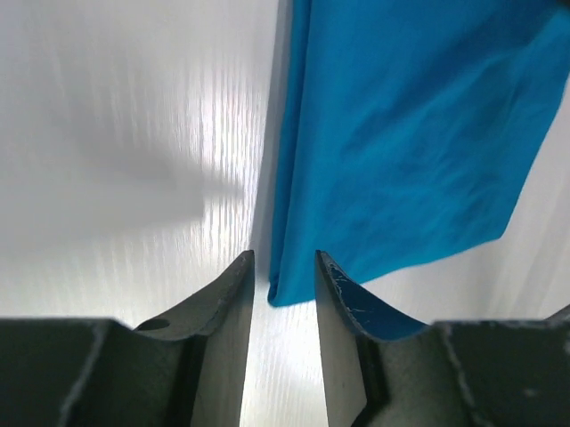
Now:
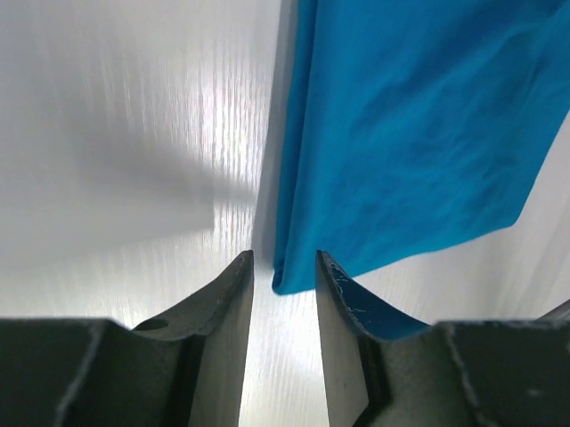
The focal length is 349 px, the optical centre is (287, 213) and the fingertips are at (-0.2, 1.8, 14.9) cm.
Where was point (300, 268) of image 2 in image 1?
[293, 282]
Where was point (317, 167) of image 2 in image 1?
[309, 185]
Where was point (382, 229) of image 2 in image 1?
[372, 245]
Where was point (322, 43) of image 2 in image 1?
[313, 74]
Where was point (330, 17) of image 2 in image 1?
[320, 51]
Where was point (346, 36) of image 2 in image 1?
[335, 68]
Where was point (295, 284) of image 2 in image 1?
[289, 297]
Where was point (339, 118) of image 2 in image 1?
[329, 142]
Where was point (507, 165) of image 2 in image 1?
[491, 182]
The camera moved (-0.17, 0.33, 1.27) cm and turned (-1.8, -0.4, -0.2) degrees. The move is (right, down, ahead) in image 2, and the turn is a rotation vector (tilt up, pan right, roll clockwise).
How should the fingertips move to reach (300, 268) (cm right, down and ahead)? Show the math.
In image 1: (293, 282)
Lens distortion: small
Without the rotation = (293, 282) rotated by (1.8, 0.4, 0.2) degrees = (295, 271)
Disparity in x = 295 - 300 = -5 px, too small to triangulate
Estimated depth: about 19.2 cm
Right of the camera = (x - centre x) * depth / focal length = (300 - 287) * 19.2 / 349 = 0.7 cm
Down from the camera = (y - centre y) * depth / focal length = (268 - 213) * 19.2 / 349 = 3.0 cm
From the fingertips = (right, down, depth) - fingertips = (0.7, 3.0, 19.2) - (-0.2, 1.8, 14.9) = (0.9, 1.2, 4.3) cm
Would closing now pinch that exact spot? no
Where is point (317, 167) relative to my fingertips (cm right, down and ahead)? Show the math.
In image 1: (309, 185)
Lens distortion: small
Without the rotation = (309, 185) rotated by (1.8, 0.4, 0.2) degrees = (312, 174)
Disparity in y = 174 - 167 = 7 px, too small to triangulate
Estimated depth: about 16.9 cm
Right of the camera = (x - centre x) * depth / focal length = (317 - 287) * 16.9 / 349 = 1.5 cm
Down from the camera = (y - centre y) * depth / focal length = (167 - 213) * 16.9 / 349 = -2.2 cm
From the fingertips = (right, down, depth) - fingertips = (1.5, -2.2, 16.9) - (-0.2, 1.8, 14.9) = (1.7, -4.0, 2.0) cm
Would closing now pinch that exact spot? no
